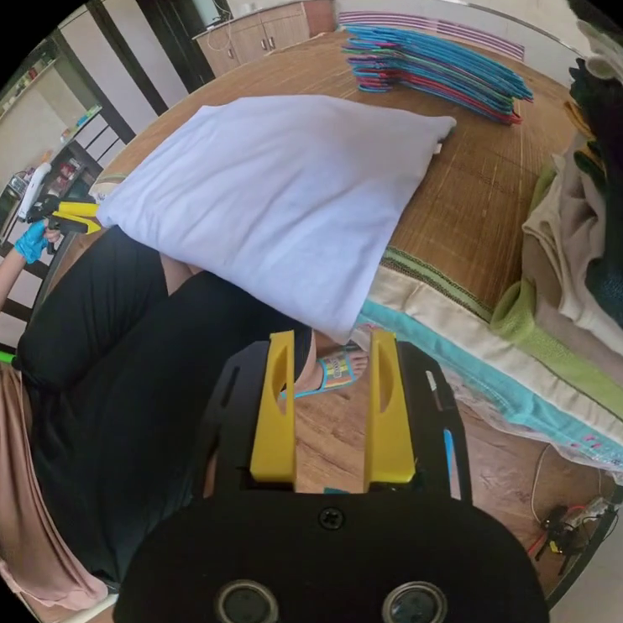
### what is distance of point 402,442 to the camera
Point 402,442 sits about 6.2 centimeters away.

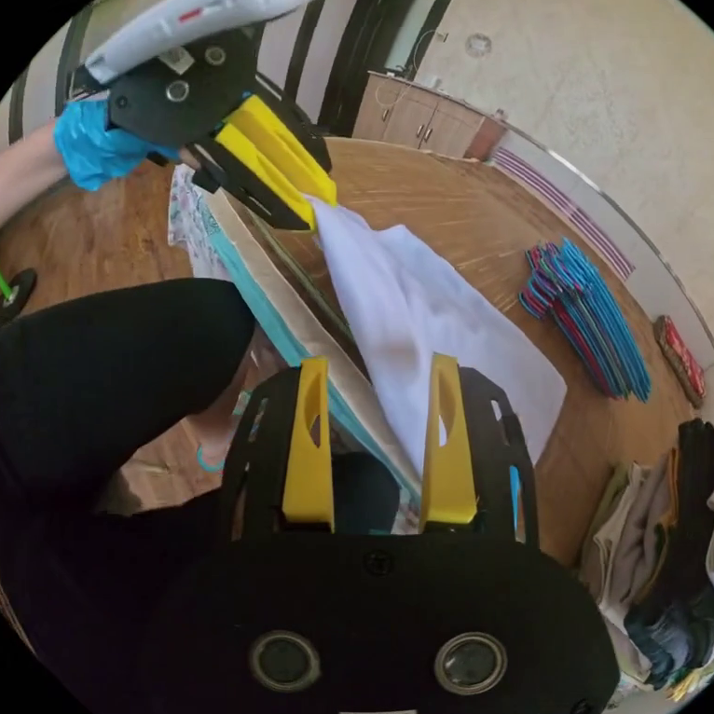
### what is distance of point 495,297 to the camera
Point 495,297 sits about 47.0 centimeters away.

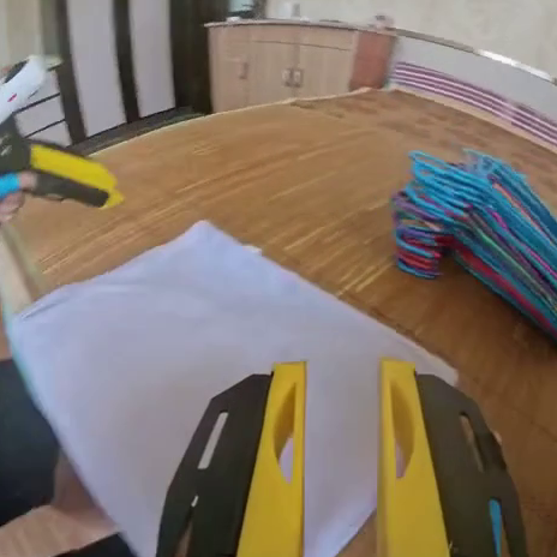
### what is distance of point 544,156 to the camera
Point 544,156 sits about 124.6 centimeters away.

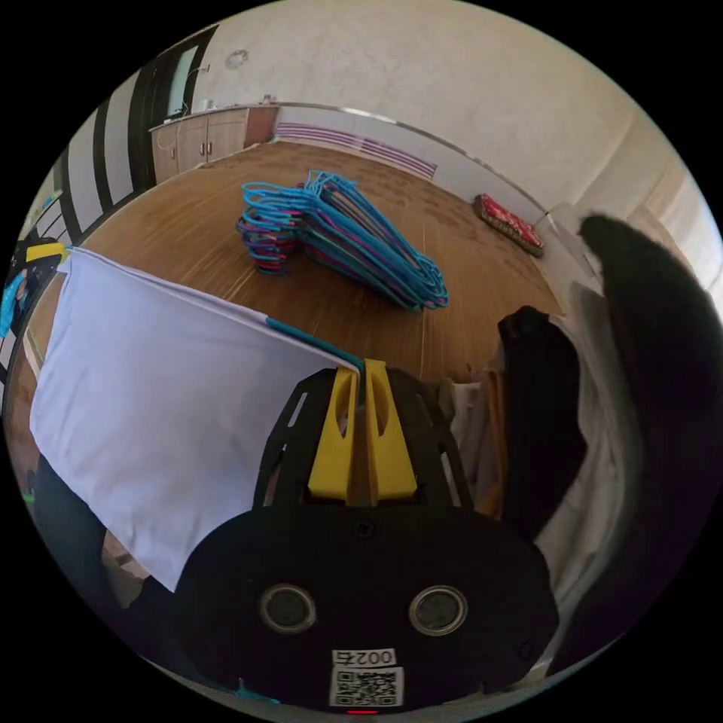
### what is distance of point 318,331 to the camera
Point 318,331 sits about 34.3 centimeters away.

